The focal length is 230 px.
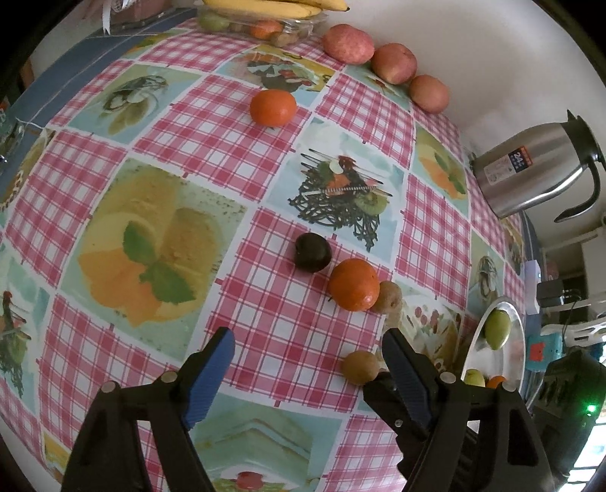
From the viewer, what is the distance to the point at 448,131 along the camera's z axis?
0.30 meters

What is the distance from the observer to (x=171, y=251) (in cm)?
13.0

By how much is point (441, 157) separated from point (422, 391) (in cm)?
31.1

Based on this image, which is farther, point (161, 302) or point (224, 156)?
point (224, 156)

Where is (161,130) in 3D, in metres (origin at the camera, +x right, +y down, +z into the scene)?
(-0.119, -0.112, 0.138)

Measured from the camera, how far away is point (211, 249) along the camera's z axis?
14.0 centimetres

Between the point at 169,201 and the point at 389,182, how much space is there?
0.633 feet

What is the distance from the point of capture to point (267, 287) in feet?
0.49

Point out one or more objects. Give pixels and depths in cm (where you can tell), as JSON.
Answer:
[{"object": "lone orange", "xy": [273, 108], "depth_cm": 14.8}, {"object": "steel kettle", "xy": [530, 174]}]

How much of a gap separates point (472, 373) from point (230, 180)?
0.28 m

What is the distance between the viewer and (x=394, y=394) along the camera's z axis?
12.7 centimetres

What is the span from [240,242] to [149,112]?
155 mm

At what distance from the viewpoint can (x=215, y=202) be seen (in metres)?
0.15

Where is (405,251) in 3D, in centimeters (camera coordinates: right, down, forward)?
(8.9, -1.3, 19.6)

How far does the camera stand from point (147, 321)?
11.6 centimetres

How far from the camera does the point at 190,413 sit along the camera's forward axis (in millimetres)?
53

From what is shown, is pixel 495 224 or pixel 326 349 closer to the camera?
pixel 326 349
